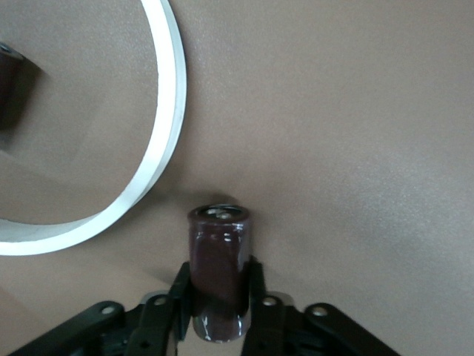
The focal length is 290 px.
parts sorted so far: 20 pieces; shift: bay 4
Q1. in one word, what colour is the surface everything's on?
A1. beige

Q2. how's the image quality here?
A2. a bit soft and grainy

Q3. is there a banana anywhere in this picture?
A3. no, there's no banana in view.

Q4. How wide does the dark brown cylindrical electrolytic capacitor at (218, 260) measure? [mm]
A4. About 27 mm, judging by the image.

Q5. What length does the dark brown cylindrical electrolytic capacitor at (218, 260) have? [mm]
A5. That's around 65 mm.

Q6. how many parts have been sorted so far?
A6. 20 pieces

